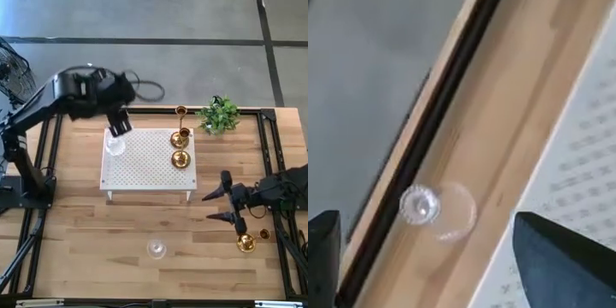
Prompt: i need the depth for point (478, 278)
I need it in centimetres. Digits only.
Response: 45.8

Prompt: Which is nearer to us in this shot, point (492, 33) or point (322, 130)?
Response: point (492, 33)

Prompt: Estimate the distance that separates point (585, 182) and point (492, 33). I need it in centimetres. Digits only.
Response: 27.9

Prompt: From this vantage point, how far off is point (361, 262) (centimetres)? Digits only.
Response: 49.1

Prompt: Need to know if point (407, 95) is further from the camera than point (615, 102). Reply YES or NO.
Response: YES

Prompt: how far away is point (585, 182) from the camera in this shot
I need it in centimetres. Digits only.
Response: 29.5

